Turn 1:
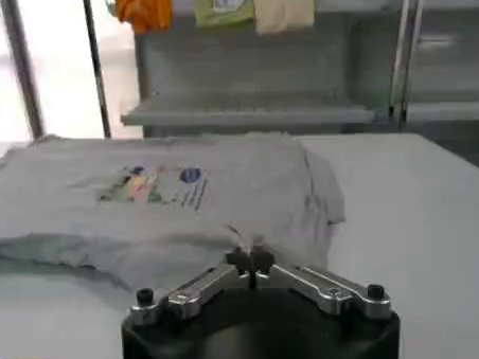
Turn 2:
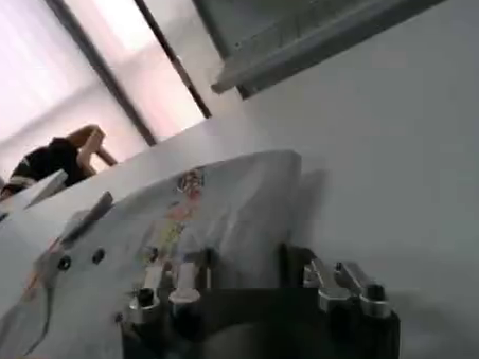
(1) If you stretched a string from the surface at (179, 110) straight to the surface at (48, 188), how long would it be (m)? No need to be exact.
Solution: 1.04
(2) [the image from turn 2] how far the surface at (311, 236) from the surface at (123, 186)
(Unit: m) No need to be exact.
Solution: 0.40
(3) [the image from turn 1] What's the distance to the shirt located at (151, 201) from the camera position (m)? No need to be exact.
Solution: 0.43
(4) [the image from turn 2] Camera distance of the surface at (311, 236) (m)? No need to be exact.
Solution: 0.24
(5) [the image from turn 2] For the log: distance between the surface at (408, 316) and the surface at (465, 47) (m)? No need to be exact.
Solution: 0.31
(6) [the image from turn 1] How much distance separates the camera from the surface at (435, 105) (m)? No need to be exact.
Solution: 1.30
